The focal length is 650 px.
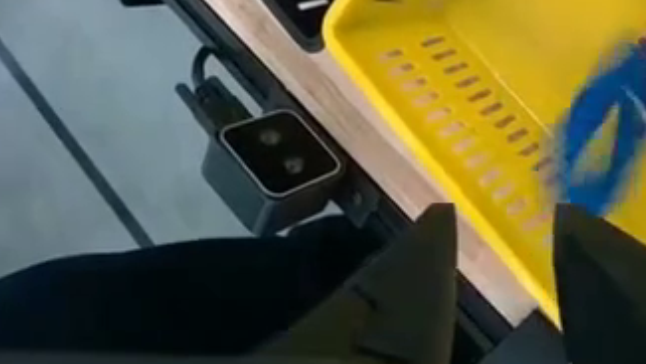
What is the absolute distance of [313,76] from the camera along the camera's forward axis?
31.4cm

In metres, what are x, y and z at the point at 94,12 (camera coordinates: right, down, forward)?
(-0.659, -0.502, 2.009)

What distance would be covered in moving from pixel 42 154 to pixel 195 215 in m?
0.829

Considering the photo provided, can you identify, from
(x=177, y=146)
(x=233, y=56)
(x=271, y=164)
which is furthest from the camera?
(x=177, y=146)

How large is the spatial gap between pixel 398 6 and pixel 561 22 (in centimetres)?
6.0

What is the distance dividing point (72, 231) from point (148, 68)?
841mm

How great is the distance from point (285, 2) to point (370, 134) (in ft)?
0.264

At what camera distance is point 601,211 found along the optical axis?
217 mm

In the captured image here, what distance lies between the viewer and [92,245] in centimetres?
241.6

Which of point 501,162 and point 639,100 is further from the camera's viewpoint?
point 501,162

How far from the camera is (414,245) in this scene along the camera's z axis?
8.8 centimetres

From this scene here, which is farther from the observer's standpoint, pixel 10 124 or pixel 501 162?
pixel 10 124

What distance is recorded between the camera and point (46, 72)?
2300 millimetres

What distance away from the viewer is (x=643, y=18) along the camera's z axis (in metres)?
0.201

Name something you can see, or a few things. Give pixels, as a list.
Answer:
- blue band (597,136)

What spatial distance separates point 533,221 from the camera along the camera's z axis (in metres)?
0.211

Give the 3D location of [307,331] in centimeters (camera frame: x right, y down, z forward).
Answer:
(-0.1, 1.5, 6.8)

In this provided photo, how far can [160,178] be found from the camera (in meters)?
2.022
